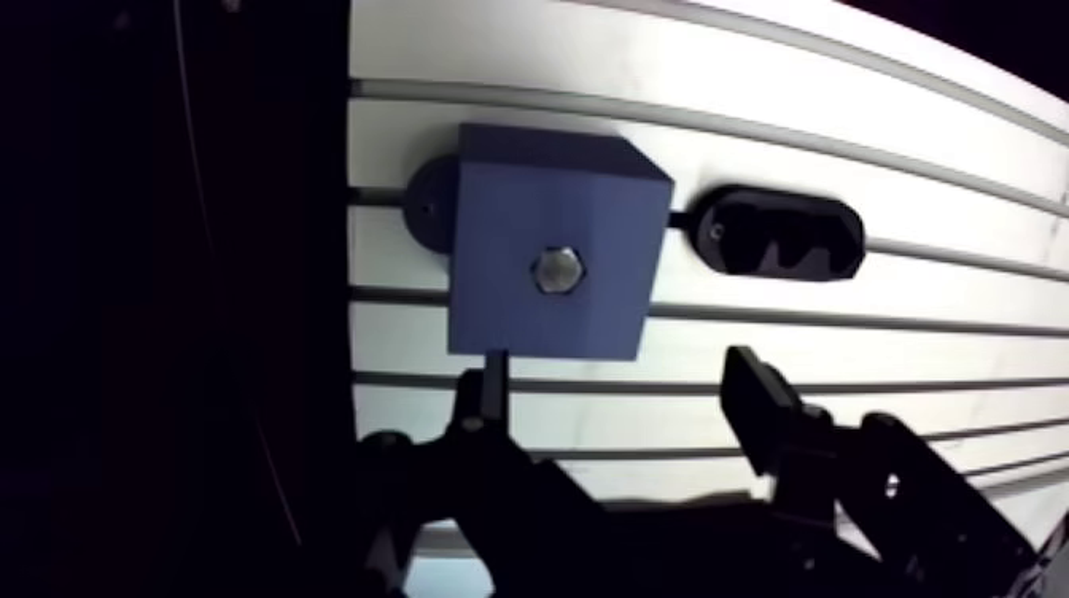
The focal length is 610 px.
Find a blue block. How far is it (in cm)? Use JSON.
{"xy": [614, 263], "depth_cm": 21.8}
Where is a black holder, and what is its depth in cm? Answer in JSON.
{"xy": [778, 232], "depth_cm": 26.1}
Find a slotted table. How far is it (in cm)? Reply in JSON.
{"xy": [891, 342], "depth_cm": 33.9}
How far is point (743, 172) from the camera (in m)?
0.278
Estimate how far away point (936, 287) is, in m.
0.321
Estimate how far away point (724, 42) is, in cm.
24.7
